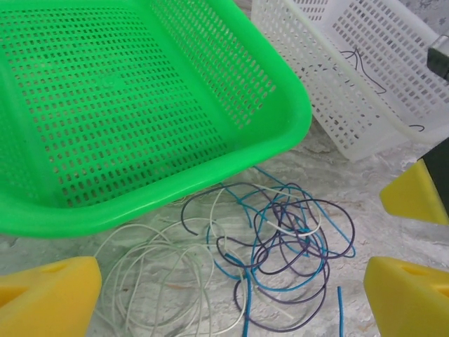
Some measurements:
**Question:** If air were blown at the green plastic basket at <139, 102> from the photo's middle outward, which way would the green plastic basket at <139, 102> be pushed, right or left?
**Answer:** left

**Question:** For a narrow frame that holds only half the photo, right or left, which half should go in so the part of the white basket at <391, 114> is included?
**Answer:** right

